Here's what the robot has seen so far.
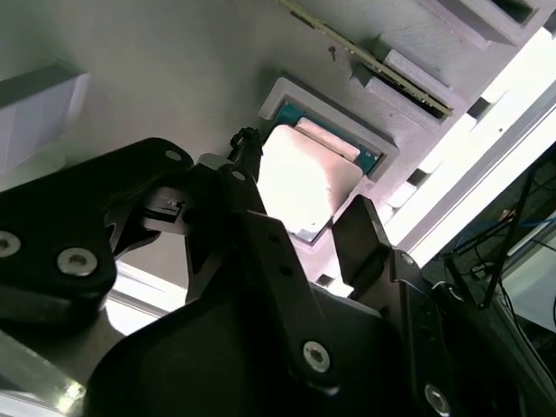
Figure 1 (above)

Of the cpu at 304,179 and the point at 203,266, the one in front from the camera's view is the point at 203,266.
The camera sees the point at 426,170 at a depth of 0.17 m.
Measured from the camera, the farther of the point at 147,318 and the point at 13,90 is the point at 147,318.
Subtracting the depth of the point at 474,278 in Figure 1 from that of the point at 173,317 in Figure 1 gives -1.15 m.
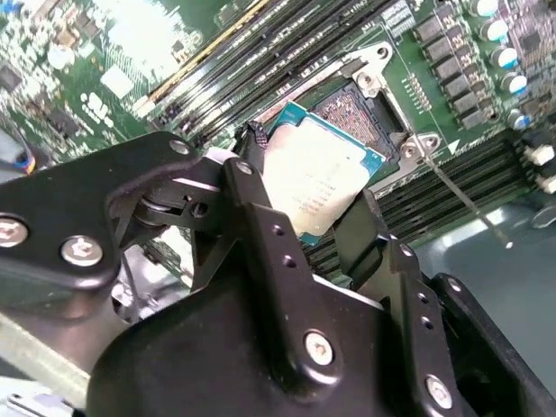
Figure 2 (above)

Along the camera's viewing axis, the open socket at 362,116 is 0.18 m out.
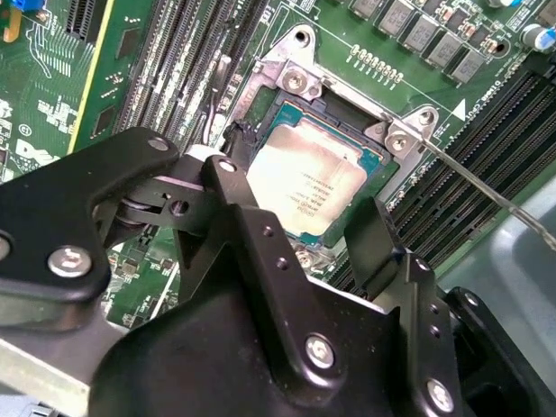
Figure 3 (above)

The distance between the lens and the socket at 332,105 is 0.14 m.
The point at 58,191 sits 0.07 m from the camera.
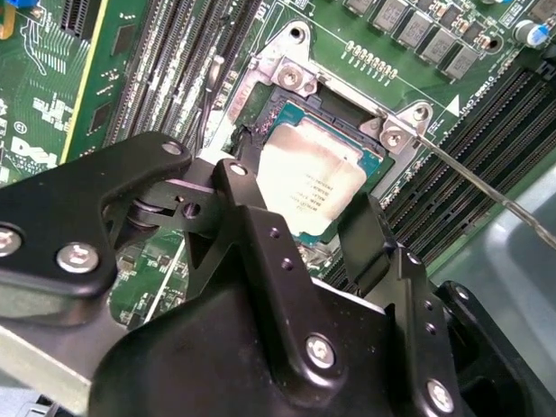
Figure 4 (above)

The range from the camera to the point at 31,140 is 0.15 m.
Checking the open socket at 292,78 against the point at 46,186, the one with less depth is the point at 46,186.
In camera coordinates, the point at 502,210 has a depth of 0.16 m.
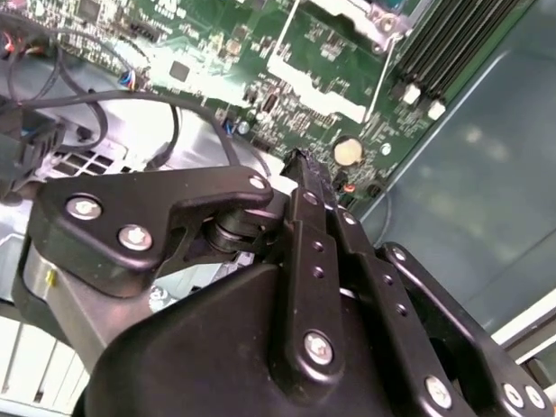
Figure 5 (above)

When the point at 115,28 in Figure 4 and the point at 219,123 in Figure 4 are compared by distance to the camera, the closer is the point at 115,28 in Figure 4.
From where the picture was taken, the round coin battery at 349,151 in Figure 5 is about 0.25 m away.
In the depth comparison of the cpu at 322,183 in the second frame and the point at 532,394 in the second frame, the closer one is the point at 532,394 in the second frame.
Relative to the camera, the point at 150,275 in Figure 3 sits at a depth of 0.19 m.
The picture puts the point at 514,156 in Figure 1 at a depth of 0.16 m.
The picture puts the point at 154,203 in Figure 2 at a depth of 0.10 m.
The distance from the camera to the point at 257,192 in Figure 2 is 0.11 m.
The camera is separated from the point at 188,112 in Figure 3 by 0.14 m.
